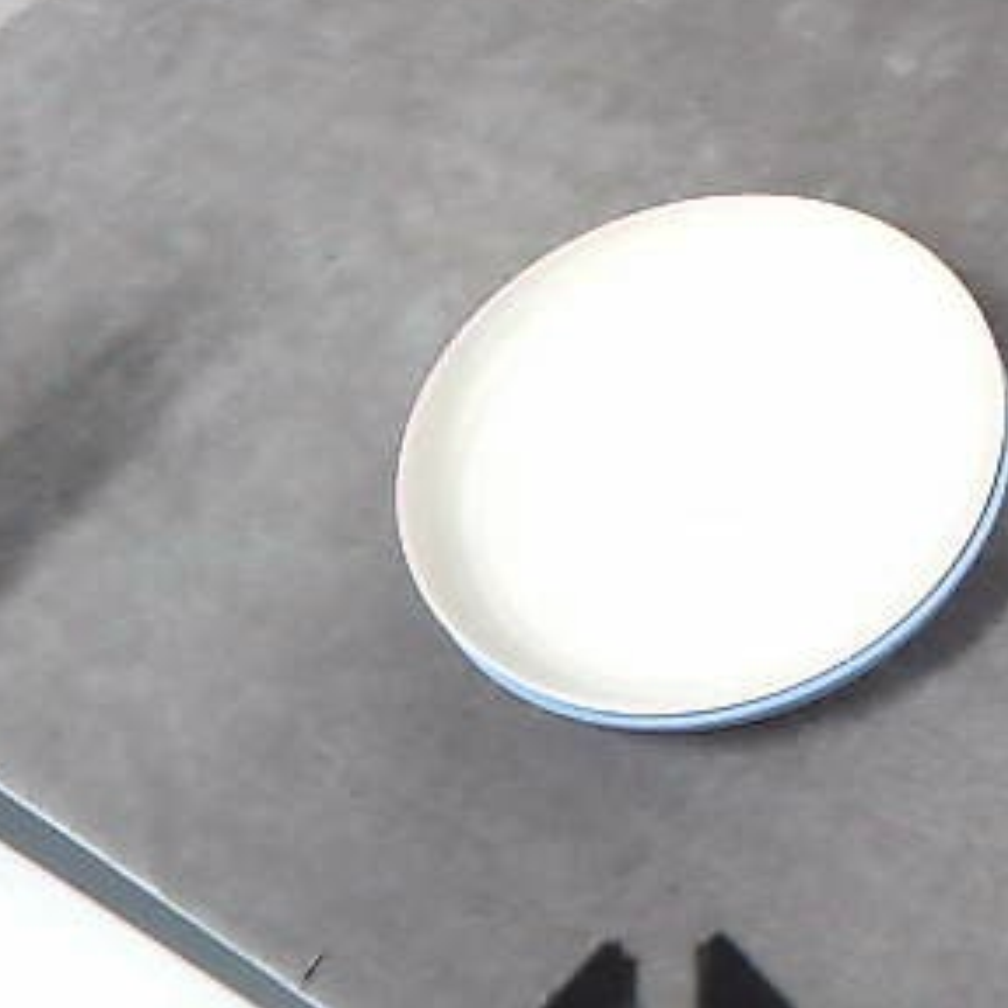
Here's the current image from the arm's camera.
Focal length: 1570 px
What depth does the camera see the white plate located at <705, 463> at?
53.0 centimeters
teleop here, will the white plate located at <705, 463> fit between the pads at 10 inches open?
yes
